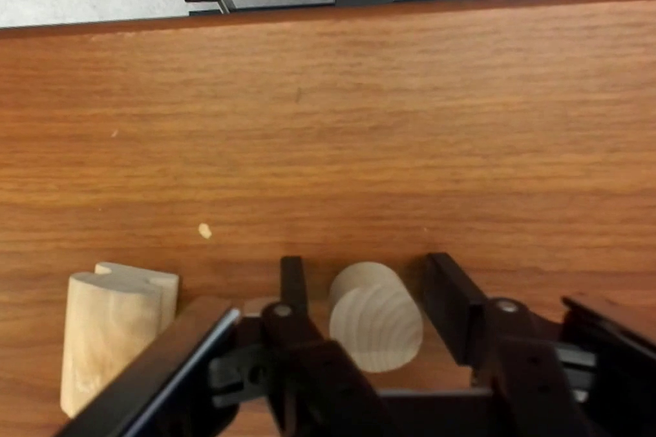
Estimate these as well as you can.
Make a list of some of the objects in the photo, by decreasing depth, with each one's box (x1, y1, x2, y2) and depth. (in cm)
1. wooden cylinder: [61, 262, 179, 417], 14.7 cm
2. wooden cylinder: [329, 262, 423, 372], 14.6 cm

